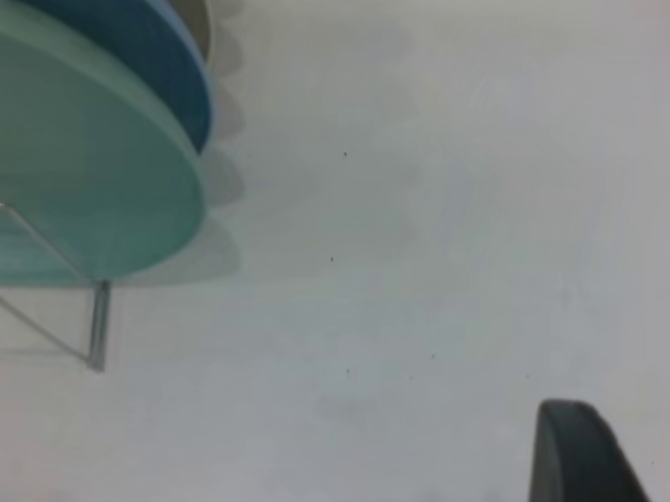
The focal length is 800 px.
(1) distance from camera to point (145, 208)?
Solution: ~33.1 centimetres.
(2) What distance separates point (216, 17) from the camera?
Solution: ~45.5 centimetres.
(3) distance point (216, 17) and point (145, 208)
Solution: ~16.8 centimetres.
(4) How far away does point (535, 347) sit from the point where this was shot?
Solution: ~39.8 centimetres.
